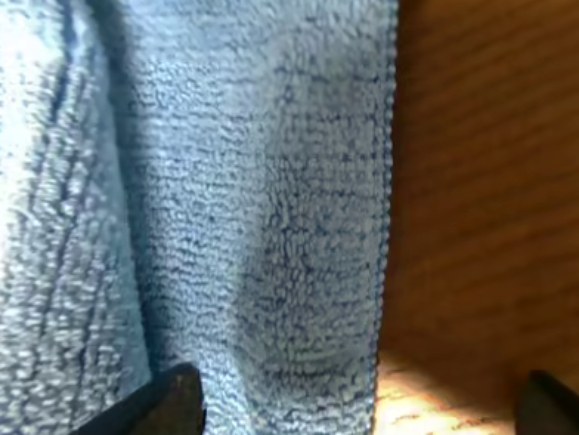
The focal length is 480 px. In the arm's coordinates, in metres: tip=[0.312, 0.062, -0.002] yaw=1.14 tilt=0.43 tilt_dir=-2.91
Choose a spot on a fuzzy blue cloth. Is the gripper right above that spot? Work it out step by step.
Fuzzy blue cloth: at (141, 108)
Spot straight below the gripper: (368, 389)
Gap right in the image ≈ -0.055 m
Gap up in the image ≈ 0.062 m
Image right, in the arm's axes = (cos(yaw), sin(yaw)) = (cos(1.14), sin(1.14)) = (0.418, 0.909)
Image up, in the arm's axes = (-sin(yaw), cos(yaw)) = (-0.909, 0.418)
Move = gap right · image right + gap up · image up = -0.055 · (0.418, 0.909) + 0.062 · (-0.909, 0.418) = (-0.079, -0.024) m
Goal = tip + move = (0.312, 0.062) + (-0.079, -0.024) = (0.233, 0.038) m
Length of the move = √((-0.079)² + (-0.024)²) = 0.083 m
Lined up (within 0.02 m)? 0.083 ≥ 0.02, so no
